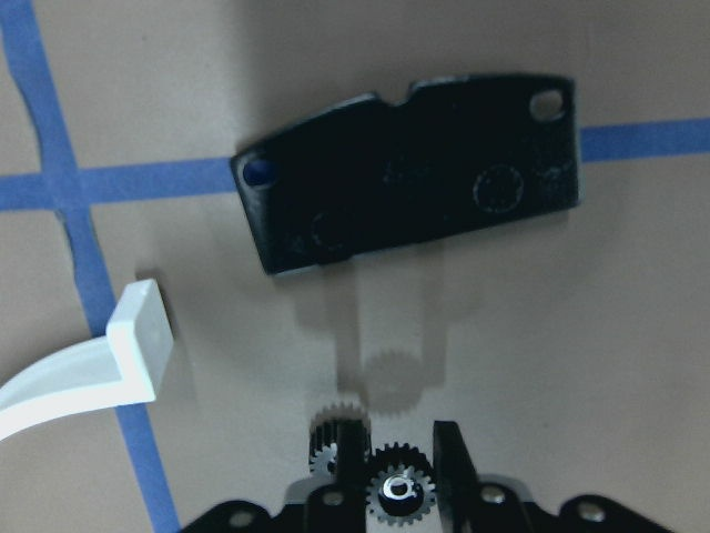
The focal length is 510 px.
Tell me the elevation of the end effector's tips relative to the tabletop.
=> 0.017 m
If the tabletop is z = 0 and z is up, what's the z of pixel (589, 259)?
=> 0.000 m
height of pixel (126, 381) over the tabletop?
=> 0.025 m
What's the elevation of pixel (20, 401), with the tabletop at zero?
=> 0.022 m
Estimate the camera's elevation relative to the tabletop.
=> 0.141 m
